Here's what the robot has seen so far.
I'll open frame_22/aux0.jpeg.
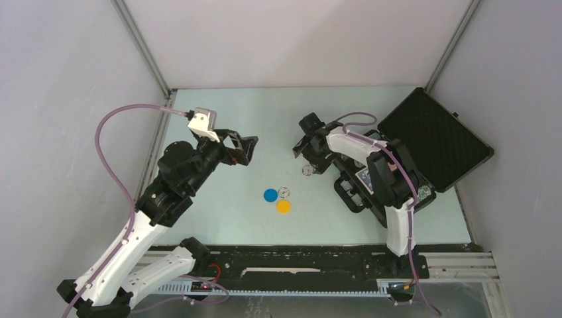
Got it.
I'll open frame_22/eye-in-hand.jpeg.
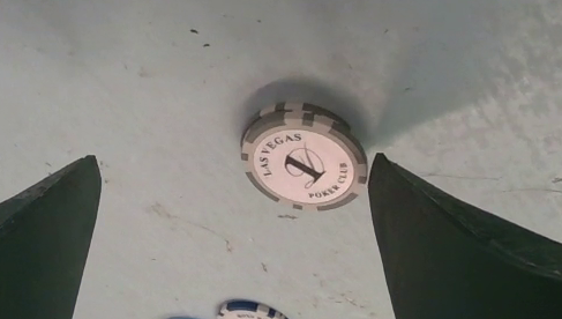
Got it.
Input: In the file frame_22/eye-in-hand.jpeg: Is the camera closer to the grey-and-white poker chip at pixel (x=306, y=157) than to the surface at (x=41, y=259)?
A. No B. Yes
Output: A. No
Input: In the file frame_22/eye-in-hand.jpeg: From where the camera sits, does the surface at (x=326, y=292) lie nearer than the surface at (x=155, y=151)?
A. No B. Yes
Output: A. No
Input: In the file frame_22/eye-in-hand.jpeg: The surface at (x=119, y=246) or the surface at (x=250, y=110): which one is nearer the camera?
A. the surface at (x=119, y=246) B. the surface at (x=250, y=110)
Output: B. the surface at (x=250, y=110)
